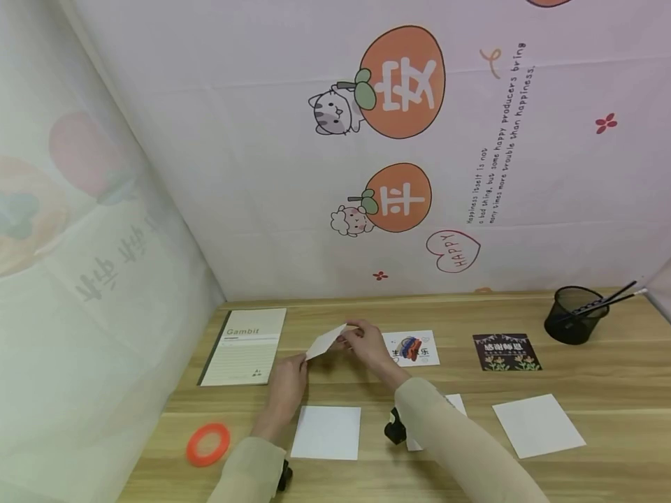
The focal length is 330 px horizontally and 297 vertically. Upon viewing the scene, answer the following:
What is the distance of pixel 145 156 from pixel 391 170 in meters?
0.428

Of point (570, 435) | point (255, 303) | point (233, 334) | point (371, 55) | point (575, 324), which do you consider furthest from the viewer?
point (255, 303)

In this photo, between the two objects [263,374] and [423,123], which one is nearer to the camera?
[423,123]

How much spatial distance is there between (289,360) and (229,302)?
0.341 meters

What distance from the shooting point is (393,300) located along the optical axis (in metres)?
0.827

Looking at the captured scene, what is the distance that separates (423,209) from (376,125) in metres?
0.198

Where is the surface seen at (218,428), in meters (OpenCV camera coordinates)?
(-0.205, 0.345, 0.601)

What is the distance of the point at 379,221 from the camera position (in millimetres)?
646

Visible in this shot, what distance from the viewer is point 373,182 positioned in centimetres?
59.3

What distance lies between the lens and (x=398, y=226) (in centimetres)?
65.2

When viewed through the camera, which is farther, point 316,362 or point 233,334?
point 233,334

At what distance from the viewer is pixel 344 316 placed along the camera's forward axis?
0.823m

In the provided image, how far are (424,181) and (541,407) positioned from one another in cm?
47.6

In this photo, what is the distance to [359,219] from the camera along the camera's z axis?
2.135ft

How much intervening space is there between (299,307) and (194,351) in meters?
0.252

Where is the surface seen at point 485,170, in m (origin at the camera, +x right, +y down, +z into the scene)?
(0.256, -0.154, 0.548)

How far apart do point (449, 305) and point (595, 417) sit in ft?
1.095

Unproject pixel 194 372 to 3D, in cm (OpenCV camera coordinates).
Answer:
(-28.9, 27.6, 70.7)

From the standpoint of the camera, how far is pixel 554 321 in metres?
0.669

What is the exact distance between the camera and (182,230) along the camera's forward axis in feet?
2.298

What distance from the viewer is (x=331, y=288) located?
2.676 ft

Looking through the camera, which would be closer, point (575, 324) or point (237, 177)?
point (237, 177)

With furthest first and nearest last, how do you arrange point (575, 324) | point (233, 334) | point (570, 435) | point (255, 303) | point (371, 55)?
point (255, 303)
point (233, 334)
point (575, 324)
point (570, 435)
point (371, 55)
